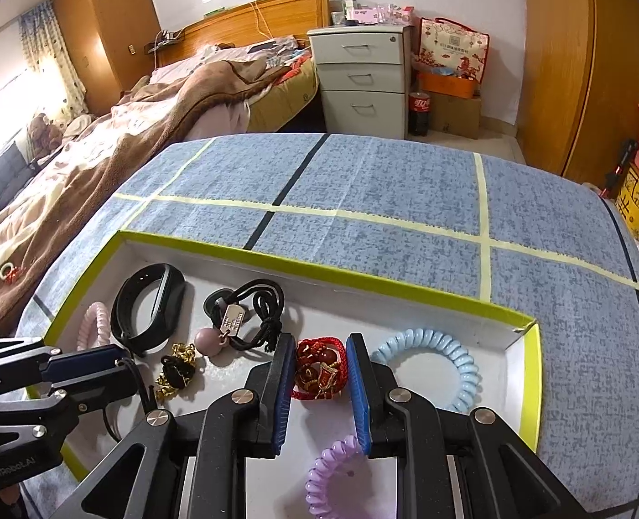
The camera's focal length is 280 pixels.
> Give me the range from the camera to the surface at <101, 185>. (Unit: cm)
46.1 cm
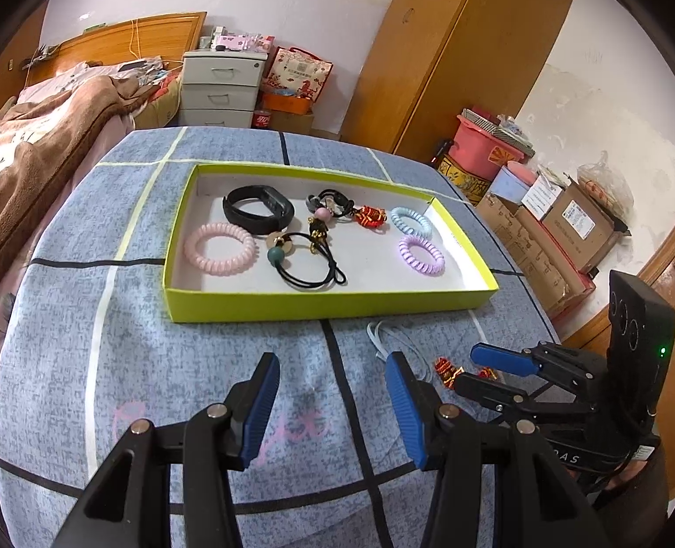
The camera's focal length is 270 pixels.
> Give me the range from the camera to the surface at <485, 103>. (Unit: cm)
91.4 cm
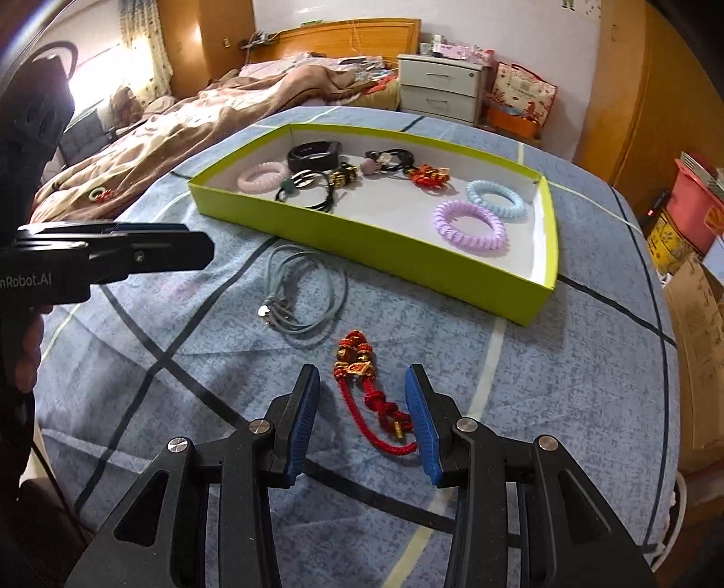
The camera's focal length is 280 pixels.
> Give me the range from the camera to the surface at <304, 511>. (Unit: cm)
8.8 cm
